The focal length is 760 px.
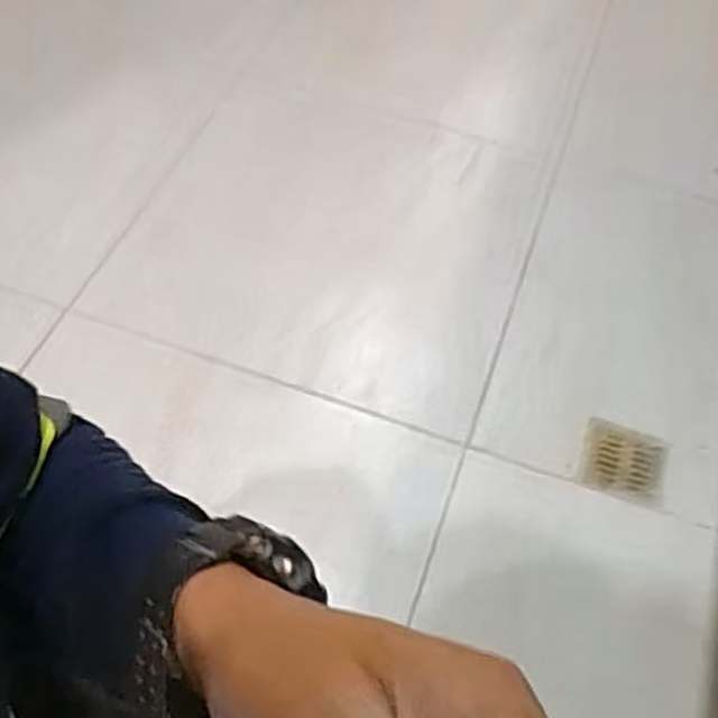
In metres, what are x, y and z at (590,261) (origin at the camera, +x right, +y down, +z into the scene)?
(0.363, -0.152, 1.194)

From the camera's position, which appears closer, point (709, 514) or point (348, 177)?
point (709, 514)

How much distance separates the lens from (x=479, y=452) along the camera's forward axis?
1025 mm

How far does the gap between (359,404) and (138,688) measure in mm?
778

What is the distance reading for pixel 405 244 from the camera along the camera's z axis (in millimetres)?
1282

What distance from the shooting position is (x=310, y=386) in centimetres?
105.9

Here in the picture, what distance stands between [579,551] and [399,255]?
55.5 cm

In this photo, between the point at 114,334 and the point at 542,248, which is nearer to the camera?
the point at 114,334

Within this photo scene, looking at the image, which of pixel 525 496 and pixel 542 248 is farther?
pixel 542 248

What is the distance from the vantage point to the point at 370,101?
1417mm

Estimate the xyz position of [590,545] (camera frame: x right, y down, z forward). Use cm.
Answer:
(30.1, 24.2, 98.8)

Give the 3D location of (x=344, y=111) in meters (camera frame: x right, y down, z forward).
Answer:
(-0.026, -0.458, 1.411)

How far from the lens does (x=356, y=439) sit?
105.5cm

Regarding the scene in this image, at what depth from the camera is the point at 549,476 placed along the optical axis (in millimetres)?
1003

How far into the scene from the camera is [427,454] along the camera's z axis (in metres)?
1.031

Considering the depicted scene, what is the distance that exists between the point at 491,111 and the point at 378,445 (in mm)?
726

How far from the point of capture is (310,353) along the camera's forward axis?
3.573 feet

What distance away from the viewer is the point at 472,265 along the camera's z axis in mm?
1248

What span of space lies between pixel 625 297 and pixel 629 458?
10.86 inches

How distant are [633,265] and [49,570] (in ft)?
3.530

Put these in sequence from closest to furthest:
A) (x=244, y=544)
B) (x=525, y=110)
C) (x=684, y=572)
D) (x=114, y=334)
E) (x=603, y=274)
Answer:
(x=244, y=544) → (x=684, y=572) → (x=114, y=334) → (x=603, y=274) → (x=525, y=110)

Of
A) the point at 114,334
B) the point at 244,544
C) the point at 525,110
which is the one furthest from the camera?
the point at 525,110

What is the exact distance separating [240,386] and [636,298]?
61.8 centimetres
